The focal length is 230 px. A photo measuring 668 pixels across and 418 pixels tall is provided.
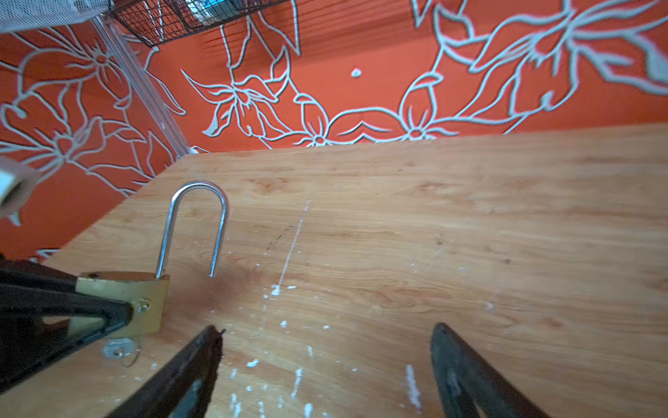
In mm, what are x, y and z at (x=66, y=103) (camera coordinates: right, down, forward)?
(-617, -217, 556)

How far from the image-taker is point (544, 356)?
191 mm

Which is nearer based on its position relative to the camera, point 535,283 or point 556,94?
point 535,283

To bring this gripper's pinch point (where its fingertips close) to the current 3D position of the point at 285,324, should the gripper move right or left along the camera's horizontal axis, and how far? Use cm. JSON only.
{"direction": "left", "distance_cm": 4.5}

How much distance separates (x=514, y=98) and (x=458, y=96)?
0.091m

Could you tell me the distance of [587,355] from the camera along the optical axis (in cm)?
18.6

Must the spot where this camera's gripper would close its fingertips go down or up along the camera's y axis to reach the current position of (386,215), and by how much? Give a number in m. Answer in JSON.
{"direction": "up", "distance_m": 0.031}

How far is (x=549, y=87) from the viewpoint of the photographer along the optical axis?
392 millimetres

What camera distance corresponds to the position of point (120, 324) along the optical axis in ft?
0.594

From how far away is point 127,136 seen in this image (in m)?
0.668

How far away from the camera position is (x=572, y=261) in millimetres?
240

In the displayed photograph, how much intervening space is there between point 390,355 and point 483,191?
25.5 cm

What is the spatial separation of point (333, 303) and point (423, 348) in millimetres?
99

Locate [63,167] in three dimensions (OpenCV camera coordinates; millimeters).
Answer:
(-622, -76, 555)

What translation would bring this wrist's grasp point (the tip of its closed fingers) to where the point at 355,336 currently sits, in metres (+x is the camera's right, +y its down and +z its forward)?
(0.031, 0.077, 0.143)

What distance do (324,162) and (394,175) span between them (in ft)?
0.533

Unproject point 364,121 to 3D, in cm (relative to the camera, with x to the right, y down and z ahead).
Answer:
(8.9, -17.3, 53.7)

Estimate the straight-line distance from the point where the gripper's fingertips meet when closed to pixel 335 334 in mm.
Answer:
169

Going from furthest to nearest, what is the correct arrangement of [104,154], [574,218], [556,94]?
[104,154], [556,94], [574,218]

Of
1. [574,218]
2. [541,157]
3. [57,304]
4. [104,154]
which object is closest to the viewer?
[57,304]

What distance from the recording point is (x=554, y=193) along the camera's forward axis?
0.307 meters

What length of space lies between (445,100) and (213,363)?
0.519m

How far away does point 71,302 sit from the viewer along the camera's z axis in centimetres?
16.3

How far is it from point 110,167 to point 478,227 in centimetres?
85.7

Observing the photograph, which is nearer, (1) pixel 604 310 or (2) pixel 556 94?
(1) pixel 604 310

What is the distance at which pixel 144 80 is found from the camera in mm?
683
